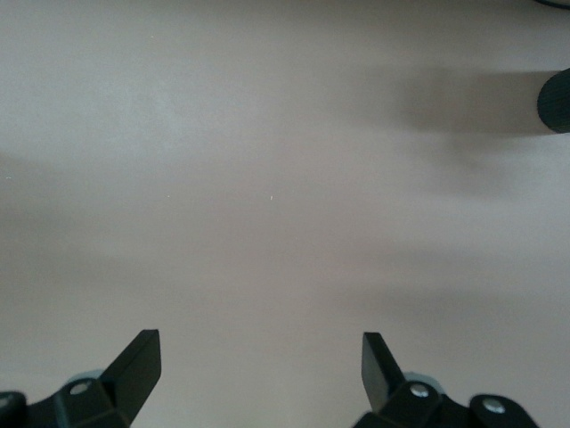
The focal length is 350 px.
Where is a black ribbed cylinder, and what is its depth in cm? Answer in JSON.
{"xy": [555, 93], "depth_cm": 50.2}
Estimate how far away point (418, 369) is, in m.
0.602
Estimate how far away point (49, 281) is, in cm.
60.8
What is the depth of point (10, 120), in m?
0.570
